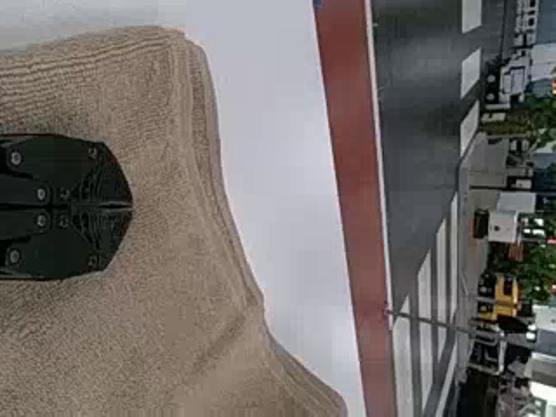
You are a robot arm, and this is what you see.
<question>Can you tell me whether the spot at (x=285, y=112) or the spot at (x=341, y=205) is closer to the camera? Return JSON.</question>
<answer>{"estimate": "spot at (x=285, y=112)"}</answer>
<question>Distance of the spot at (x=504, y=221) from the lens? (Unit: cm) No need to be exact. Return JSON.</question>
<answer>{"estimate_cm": 698}</answer>
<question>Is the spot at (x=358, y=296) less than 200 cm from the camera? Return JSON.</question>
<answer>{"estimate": false}</answer>
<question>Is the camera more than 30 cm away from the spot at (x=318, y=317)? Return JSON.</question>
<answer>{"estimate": true}</answer>
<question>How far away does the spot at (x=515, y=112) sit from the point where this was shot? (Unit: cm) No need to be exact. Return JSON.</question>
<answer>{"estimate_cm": 796}</answer>
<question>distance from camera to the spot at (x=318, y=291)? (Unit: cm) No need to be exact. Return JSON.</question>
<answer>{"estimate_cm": 42}</answer>
